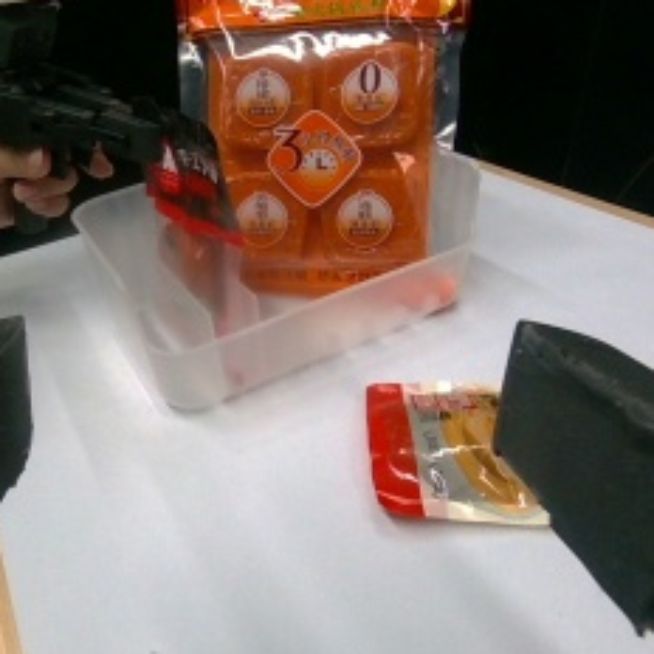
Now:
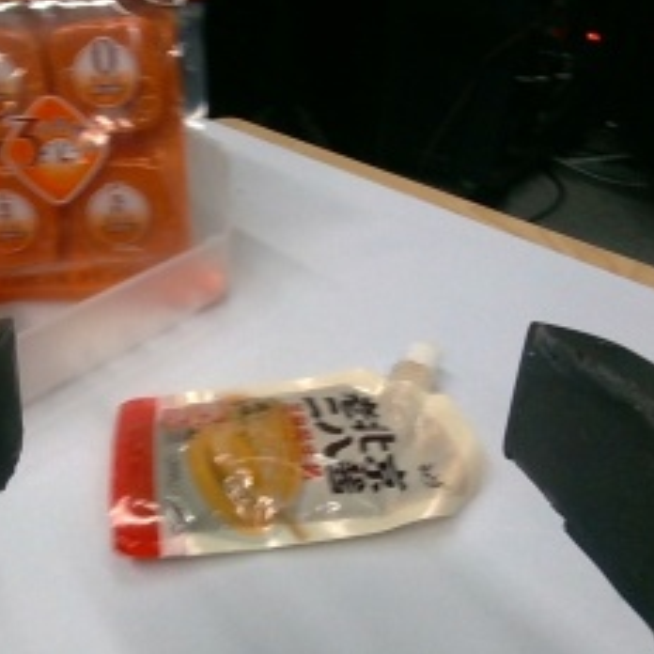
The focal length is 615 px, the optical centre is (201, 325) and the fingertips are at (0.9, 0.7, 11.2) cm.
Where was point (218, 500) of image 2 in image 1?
[476, 475]
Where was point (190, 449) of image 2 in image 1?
[445, 428]
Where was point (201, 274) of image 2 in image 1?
[436, 281]
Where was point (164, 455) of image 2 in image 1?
[420, 430]
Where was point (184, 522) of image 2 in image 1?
[444, 490]
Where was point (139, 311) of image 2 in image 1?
[375, 310]
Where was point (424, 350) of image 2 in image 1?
out of view
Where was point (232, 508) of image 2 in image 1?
[490, 484]
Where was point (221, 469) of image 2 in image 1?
[478, 448]
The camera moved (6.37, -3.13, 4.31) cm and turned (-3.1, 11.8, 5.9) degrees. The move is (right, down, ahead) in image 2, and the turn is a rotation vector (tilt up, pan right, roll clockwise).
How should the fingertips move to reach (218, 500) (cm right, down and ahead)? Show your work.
Same point in image 1: (476, 475)
Lens distortion: small
With the camera's turn undone = (476, 475) rotated by (3.1, -11.8, -5.9) degrees = (344, 411)
Disparity in x = 344 - 218 = 126 px
Pixels from centre = 344 - 201 = 143 px
Depth = (focal length * move right - pixels from centre * move ahead) / disparity = (615 * 6.37 - 143 * 4.31) / 126 = (3917.55 - 616.33) / 126 = 3301.22 / 126 = 26.2 cm
Right of the camera = (x - centre x) * depth / focal length = (218 - 201) * 26.2 / 615 = 0.7 cm
Down from the camera = (y - centre y) * depth / focal length = (500 - 325) * 26.2 / 615 = 7.5 cm
From the fingertips = (right, down, depth) - fingertips = (0.7, 7.5, 26.2) - (0.9, 0.7, 11.2) = (-0.2, 6.8, 15.0) cm
Between the fingers? no
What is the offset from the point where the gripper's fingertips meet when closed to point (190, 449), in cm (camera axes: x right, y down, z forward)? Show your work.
Same point in image 1: (445, 428)
Lens distortion: small
With the camera's turn undone = (445, 428) rotated by (3.1, -11.8, -5.9) degrees = (314, 371)
Disparity in x = 314 - 190 = 124 px
Pixels from centre = 314 - 201 = 113 px
Depth = (focal length * move right - pixels from centre * move ahead) / disparity = (615 * 6.37 - 113 * 4.31) / 124 = (3917.55 - 487.03) / 124 = 3430.52 / 124 = 27.7 cm
Right of the camera = (x - centre x) * depth / focal length = (190 - 201) * 27.7 / 615 = -0.5 cm
Down from the camera = (y - centre y) * depth / focal length = (449 - 325) * 27.7 / 615 = 5.6 cm
From the fingertips = (right, down, depth) - fingertips = (-0.5, 5.6, 27.7) - (0.9, 0.7, 11.2) = (-1.4, 4.9, 16.5) cm
Between the fingers? no
